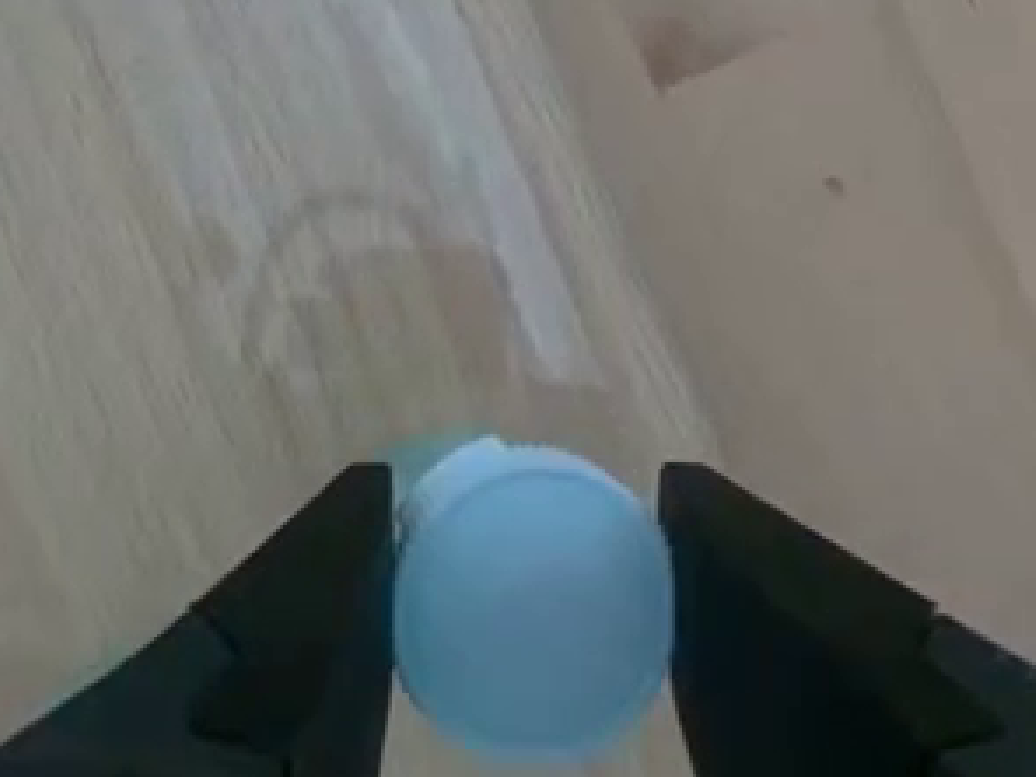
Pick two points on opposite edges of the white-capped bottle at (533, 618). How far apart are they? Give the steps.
True size ≈ 2.6 cm
Edges: (533, 446), (533, 761)
Size in the image = 761 − 446 = 315 px
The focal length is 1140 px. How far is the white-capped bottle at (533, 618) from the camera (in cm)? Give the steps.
Depth = focal length × true size ÷ size in the image = 1140 × 2.6 ÷ 315 = 9.4 cm
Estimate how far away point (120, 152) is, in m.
0.160
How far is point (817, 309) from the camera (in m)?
0.207
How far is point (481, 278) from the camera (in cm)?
16.1
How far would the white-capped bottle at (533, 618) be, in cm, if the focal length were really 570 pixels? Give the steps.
Depth = focal length × true size ÷ size in the image = 570 × 2.6 ÷ 315 = 4.7 cm
